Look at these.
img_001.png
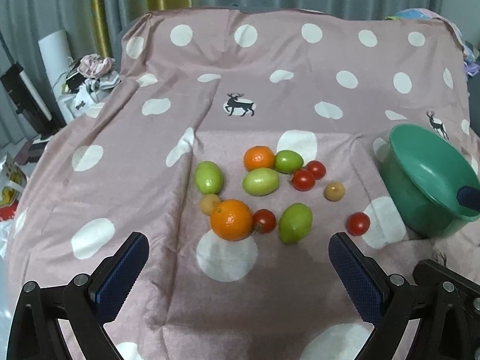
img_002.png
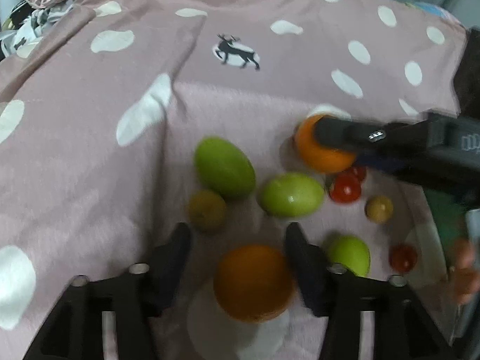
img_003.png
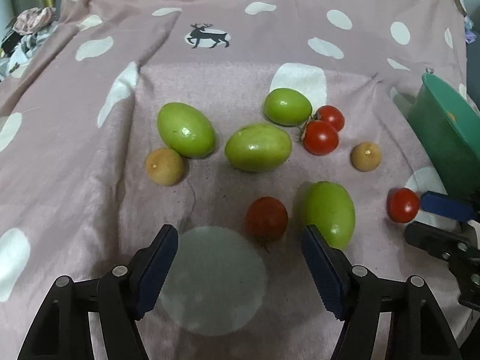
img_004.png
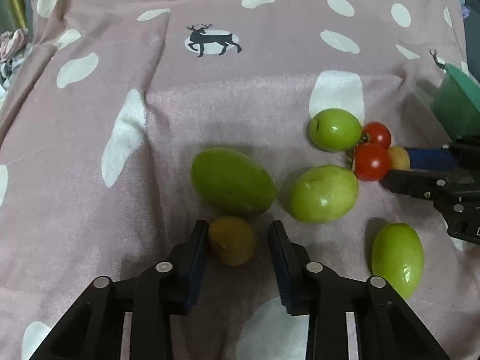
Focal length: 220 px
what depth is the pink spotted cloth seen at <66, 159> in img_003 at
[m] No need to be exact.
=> Somewhere near 0.15 m.
